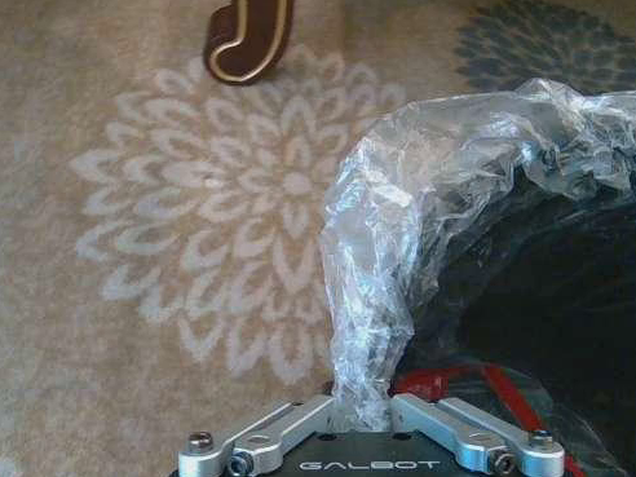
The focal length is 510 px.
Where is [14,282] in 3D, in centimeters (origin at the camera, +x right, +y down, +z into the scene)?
(-27.3, 4.0, 46.0)

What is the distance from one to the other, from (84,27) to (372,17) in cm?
38.6

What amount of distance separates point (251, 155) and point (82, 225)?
19.4 centimetres

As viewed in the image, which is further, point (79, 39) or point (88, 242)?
point (79, 39)

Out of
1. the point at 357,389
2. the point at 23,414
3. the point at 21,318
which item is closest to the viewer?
the point at 357,389

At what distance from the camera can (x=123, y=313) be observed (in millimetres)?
463

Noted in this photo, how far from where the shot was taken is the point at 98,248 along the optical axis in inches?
19.39

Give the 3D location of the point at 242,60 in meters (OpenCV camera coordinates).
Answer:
(-0.088, -0.207, 0.608)

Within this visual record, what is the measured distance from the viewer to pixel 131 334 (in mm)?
455

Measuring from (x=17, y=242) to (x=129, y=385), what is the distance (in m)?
0.178

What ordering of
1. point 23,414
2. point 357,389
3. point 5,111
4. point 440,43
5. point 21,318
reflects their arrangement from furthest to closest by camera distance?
1. point 440,43
2. point 5,111
3. point 21,318
4. point 23,414
5. point 357,389

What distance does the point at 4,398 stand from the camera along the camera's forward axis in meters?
0.409

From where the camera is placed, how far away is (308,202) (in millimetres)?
569

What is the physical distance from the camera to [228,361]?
461mm

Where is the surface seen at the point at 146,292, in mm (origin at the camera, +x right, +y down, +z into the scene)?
(-160, 51, 478)

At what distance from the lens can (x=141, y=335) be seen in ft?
1.498

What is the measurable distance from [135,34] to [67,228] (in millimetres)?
285

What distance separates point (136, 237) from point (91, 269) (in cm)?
5.3

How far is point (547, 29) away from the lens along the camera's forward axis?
82.6cm

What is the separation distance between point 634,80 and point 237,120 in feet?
2.070

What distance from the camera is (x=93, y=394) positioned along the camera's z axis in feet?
1.387

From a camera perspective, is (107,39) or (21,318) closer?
(21,318)

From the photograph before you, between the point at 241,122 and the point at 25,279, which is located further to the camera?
the point at 241,122
